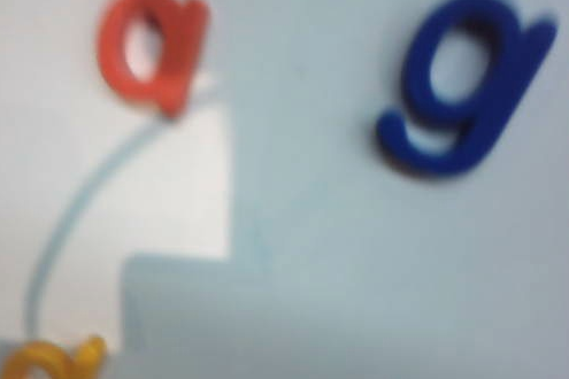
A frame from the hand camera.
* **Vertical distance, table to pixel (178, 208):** 0 inches
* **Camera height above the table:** 4 inches
